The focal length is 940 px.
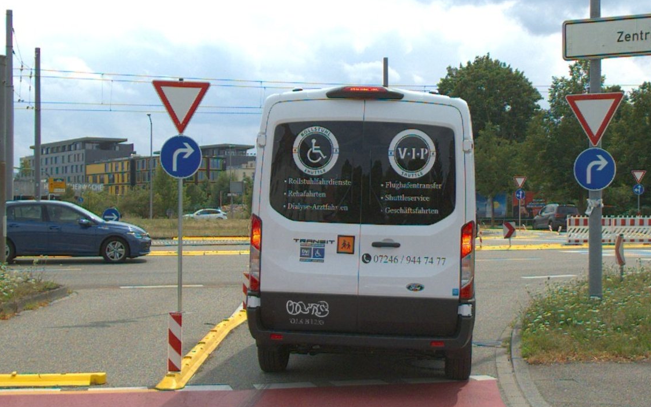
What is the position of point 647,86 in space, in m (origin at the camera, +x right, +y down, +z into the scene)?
(23.98, -8.27, 68.86)

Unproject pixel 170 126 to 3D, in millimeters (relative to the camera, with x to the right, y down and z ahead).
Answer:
(-2295, -1085, 13953)

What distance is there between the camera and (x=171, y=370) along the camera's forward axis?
8142 millimetres

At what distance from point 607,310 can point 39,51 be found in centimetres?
4056

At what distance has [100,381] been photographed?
8.18 meters

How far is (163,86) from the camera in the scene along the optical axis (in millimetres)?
13528

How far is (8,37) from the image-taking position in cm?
3898

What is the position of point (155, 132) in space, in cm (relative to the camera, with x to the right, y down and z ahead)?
(-244, -97, 1354)

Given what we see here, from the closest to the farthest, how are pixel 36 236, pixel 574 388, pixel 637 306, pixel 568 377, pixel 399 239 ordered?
pixel 399 239 < pixel 574 388 < pixel 568 377 < pixel 637 306 < pixel 36 236

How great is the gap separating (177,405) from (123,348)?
312cm

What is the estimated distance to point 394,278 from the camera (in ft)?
24.9

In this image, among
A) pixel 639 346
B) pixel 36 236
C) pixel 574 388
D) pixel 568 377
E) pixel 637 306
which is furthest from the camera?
pixel 36 236

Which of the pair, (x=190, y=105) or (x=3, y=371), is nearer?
(x=3, y=371)

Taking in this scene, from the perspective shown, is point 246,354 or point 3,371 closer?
point 3,371

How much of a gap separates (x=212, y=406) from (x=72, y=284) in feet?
37.2

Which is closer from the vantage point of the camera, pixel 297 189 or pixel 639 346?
pixel 297 189

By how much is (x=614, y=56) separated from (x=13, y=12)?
31.2 m

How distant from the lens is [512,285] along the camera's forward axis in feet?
60.7

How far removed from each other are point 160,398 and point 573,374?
394cm

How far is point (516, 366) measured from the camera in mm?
9451

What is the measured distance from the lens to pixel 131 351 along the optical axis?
32.7 ft

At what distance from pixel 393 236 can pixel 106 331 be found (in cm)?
513

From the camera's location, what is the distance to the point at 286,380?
8.43 m
